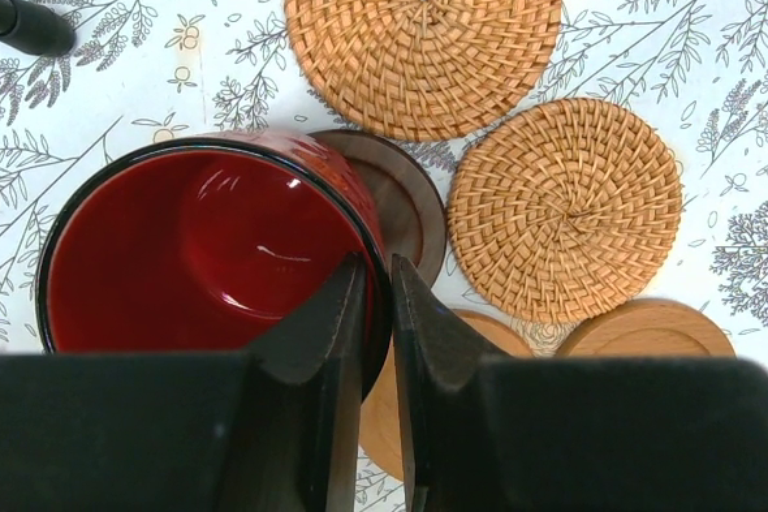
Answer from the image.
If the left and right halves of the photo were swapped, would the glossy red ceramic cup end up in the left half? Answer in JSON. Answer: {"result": "no"}
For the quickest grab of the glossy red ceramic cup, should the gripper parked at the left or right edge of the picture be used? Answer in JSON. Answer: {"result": "left"}
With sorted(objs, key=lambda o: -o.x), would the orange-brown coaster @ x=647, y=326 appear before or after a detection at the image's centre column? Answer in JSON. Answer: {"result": "before"}
